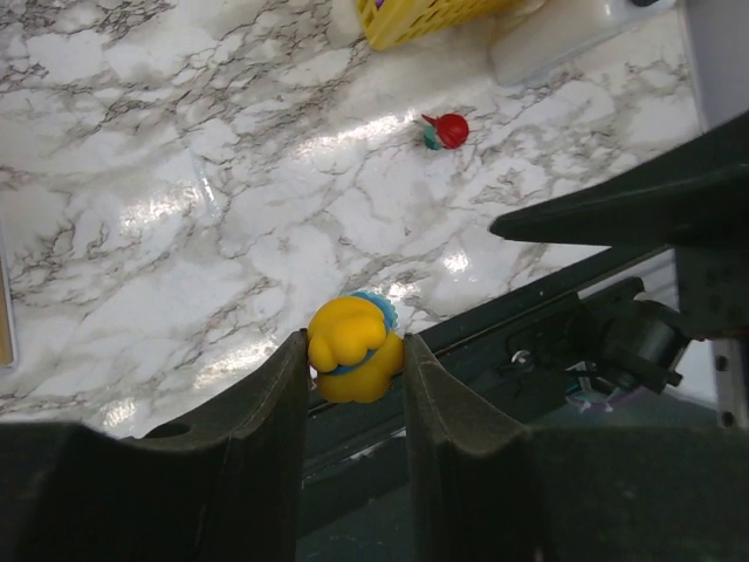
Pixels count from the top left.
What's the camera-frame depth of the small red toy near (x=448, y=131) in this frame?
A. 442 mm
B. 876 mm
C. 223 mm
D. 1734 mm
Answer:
A
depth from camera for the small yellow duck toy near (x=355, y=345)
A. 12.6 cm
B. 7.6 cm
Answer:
A
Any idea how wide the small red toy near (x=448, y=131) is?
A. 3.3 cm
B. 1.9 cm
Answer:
A
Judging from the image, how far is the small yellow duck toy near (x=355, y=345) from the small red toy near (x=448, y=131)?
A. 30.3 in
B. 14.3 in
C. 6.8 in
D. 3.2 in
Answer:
B
